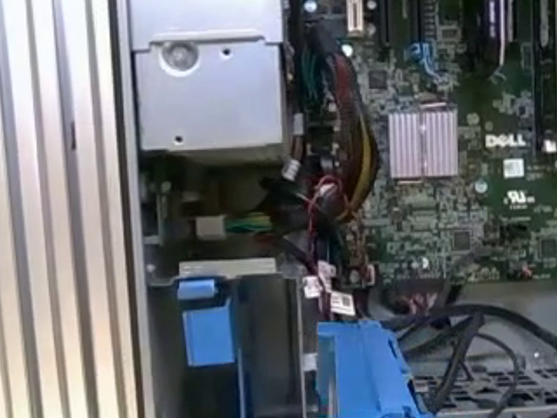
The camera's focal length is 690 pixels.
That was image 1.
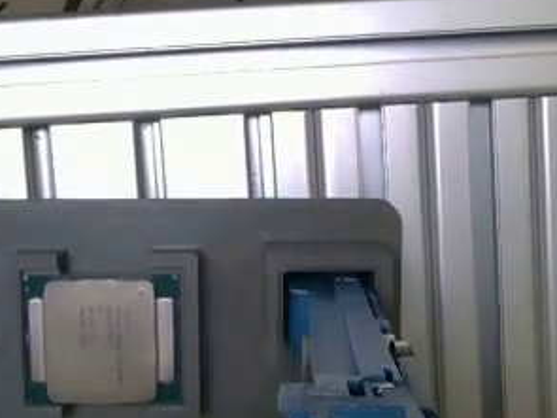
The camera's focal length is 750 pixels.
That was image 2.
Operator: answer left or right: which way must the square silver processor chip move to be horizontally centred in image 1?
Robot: left
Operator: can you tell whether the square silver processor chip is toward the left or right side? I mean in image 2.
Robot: left
